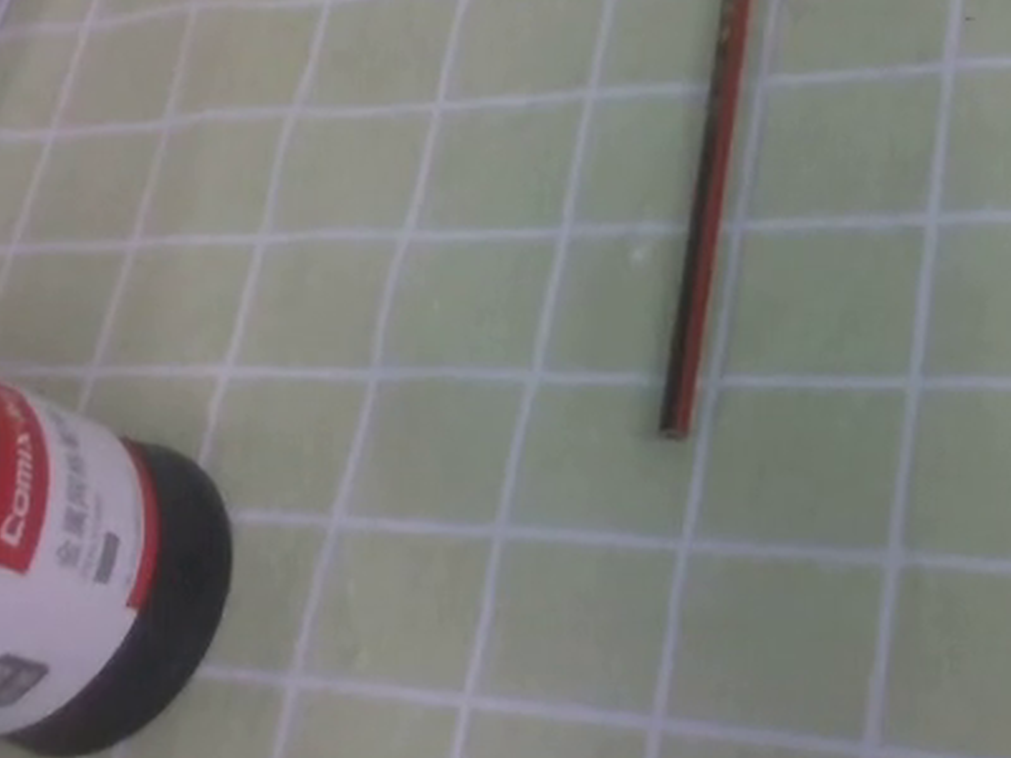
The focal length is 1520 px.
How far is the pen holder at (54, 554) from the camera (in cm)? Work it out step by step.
True size ≈ 8.4 cm
Edge pixels: (73, 415), (73, 756)
Size in pixels = 756 − 415 = 341 px
Depth = focal length × true size / size in pixels = 1520 × 8.4 / 341 = 37.4 cm
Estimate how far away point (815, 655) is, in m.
0.32
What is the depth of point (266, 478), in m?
0.39
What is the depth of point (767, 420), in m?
0.34
